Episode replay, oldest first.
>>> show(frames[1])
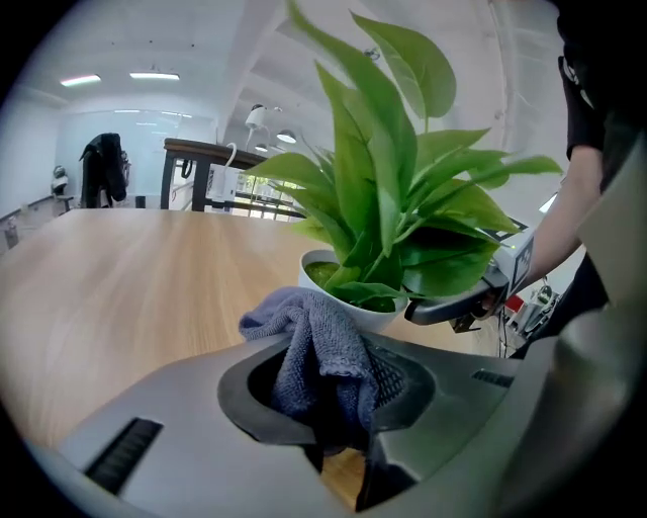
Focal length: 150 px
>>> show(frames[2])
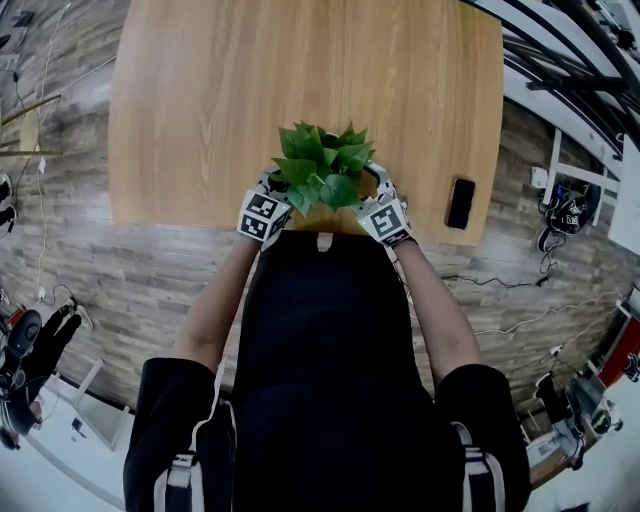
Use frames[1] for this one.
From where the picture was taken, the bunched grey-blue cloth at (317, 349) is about 7.7 cm away.
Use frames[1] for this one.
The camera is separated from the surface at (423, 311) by 12.2 cm.
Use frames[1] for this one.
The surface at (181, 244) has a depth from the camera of 25.3 cm.
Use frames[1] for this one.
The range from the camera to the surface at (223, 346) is 12.3 cm.
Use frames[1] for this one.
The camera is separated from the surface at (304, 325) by 8.8 cm.
